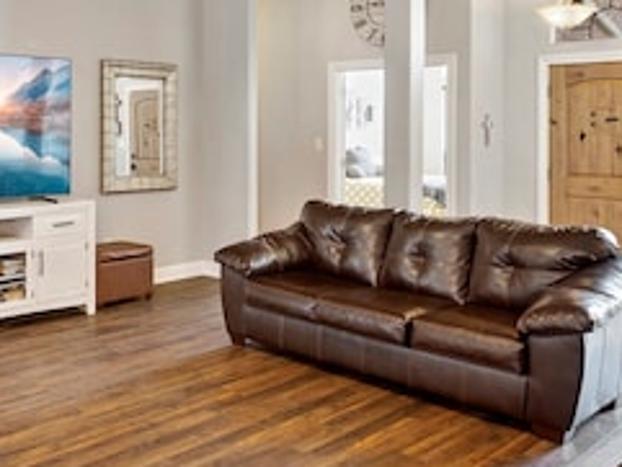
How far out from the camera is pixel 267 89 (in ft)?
27.0

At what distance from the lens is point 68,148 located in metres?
5.64

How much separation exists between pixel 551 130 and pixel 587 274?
11.2ft

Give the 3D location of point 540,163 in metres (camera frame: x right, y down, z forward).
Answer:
(1.99, -0.67, 7.31)

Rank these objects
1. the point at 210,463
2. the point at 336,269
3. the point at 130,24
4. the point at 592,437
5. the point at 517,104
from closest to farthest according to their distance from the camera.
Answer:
1. the point at 210,463
2. the point at 592,437
3. the point at 336,269
4. the point at 130,24
5. the point at 517,104

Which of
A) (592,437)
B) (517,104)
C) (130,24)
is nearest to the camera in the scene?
(592,437)

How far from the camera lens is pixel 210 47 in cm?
689

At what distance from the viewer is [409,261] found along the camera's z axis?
15.6 ft

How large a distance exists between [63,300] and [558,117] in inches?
184

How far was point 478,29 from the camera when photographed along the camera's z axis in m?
7.04

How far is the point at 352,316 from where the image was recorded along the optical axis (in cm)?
433

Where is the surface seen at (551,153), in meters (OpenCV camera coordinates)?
(2.09, -0.76, 7.34)

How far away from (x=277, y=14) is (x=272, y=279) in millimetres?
4170

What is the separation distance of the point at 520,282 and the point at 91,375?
94.2 inches

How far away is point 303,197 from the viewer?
797 centimetres

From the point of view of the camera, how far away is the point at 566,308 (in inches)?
148

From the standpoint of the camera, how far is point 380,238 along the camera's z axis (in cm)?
496

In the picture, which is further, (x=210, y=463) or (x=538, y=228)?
(x=538, y=228)

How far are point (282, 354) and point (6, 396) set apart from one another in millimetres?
1684

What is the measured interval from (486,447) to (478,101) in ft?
13.3

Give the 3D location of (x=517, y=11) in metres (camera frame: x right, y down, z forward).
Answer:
(1.85, -2.08, 7.29)

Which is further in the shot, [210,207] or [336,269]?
[210,207]

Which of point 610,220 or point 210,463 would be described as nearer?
point 210,463
